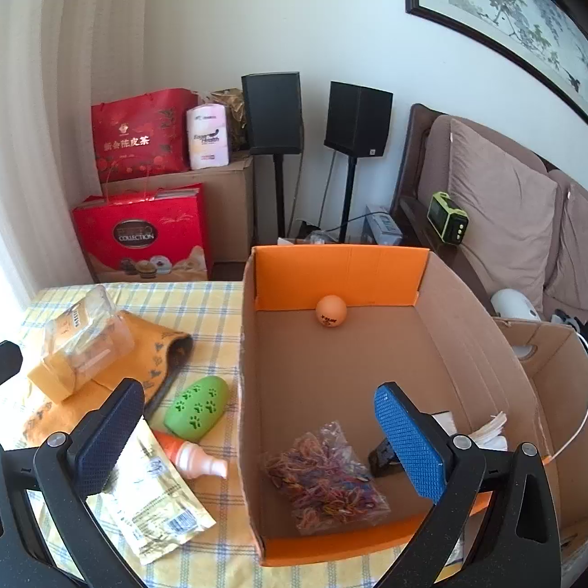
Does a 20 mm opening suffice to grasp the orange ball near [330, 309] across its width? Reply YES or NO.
NO
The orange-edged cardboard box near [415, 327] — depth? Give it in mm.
333 mm or so.
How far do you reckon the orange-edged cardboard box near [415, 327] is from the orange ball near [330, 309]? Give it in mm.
About 129 mm, straight-line.
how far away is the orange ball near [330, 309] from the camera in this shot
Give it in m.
0.327 m or so.
